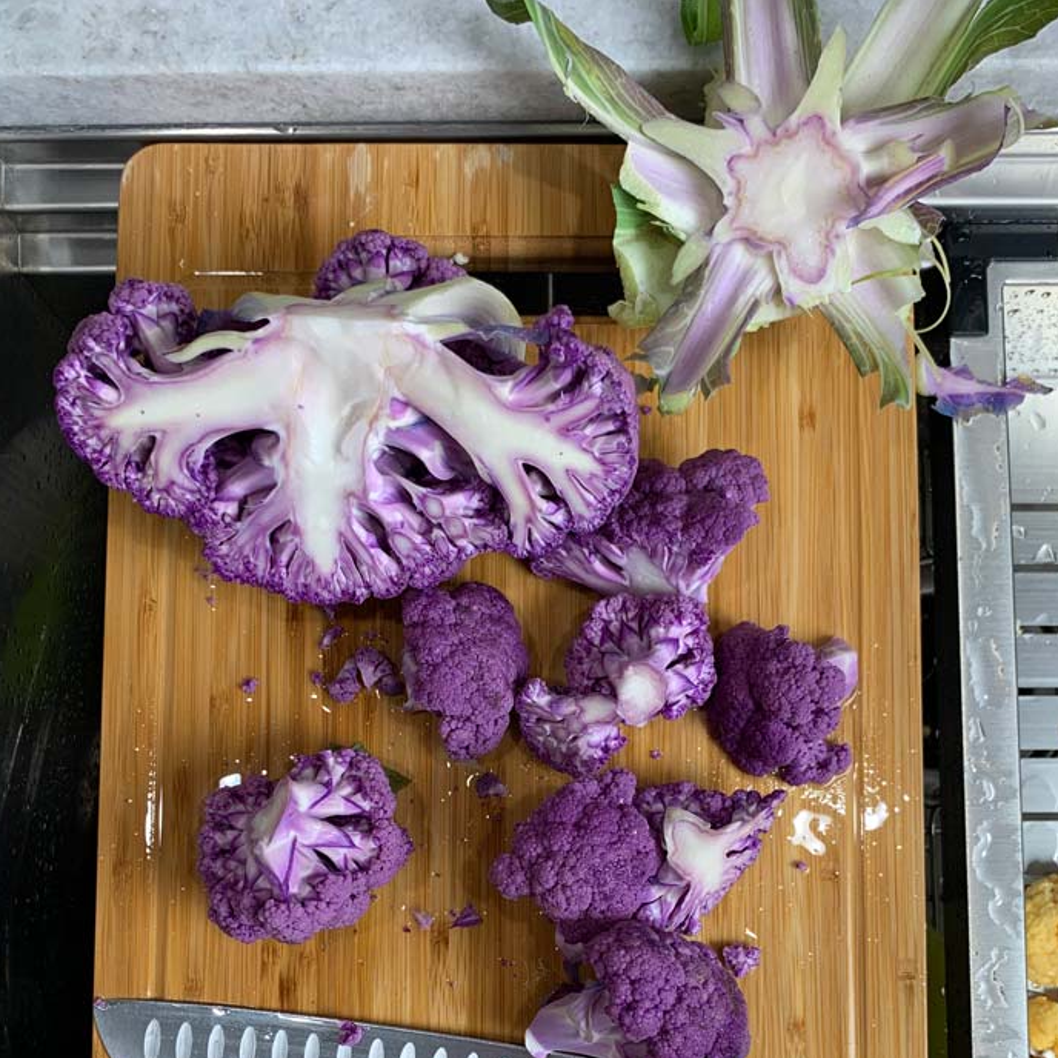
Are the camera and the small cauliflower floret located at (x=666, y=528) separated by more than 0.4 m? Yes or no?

yes

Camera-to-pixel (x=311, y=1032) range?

0.520 m

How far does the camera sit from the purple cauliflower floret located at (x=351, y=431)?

0.490 m

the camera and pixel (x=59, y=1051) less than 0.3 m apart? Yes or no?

no

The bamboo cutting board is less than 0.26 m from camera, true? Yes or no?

no

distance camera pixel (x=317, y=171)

0.530 m

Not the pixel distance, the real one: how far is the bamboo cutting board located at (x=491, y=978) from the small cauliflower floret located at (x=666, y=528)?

0.145 m

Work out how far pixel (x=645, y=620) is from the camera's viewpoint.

0.505 m

